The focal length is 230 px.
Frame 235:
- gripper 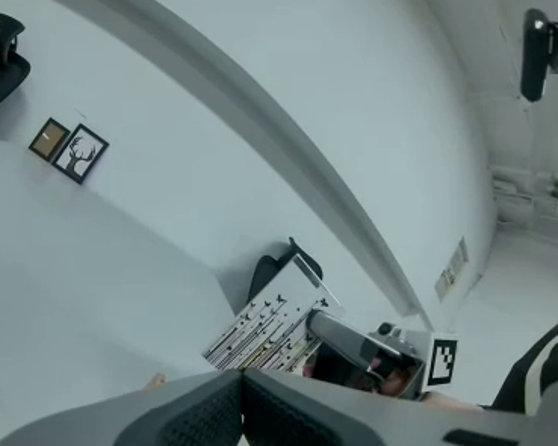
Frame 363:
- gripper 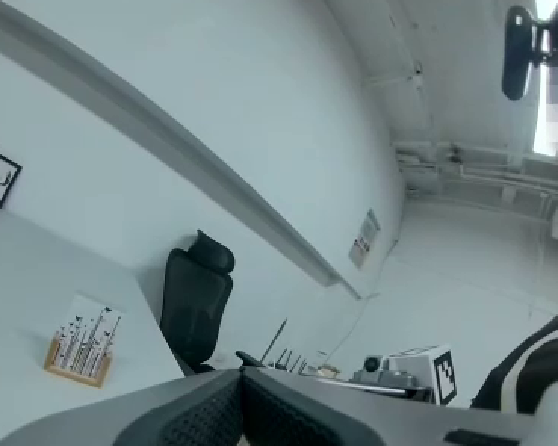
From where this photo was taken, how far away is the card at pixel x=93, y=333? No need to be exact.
24 centimetres
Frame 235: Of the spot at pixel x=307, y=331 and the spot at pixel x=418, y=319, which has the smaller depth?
the spot at pixel x=307, y=331
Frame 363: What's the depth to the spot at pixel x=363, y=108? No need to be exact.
193 centimetres
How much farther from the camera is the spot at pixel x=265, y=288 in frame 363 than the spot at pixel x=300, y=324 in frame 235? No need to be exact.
139 centimetres
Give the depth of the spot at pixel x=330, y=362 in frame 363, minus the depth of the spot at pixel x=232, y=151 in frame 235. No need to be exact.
135 centimetres
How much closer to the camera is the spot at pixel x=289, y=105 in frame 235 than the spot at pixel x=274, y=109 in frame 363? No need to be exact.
40 centimetres
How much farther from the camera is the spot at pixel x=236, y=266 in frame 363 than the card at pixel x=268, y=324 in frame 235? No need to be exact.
119 centimetres
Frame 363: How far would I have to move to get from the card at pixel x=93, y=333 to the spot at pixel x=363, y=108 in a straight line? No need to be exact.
229 centimetres
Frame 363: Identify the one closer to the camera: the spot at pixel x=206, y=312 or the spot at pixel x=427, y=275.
the spot at pixel x=206, y=312
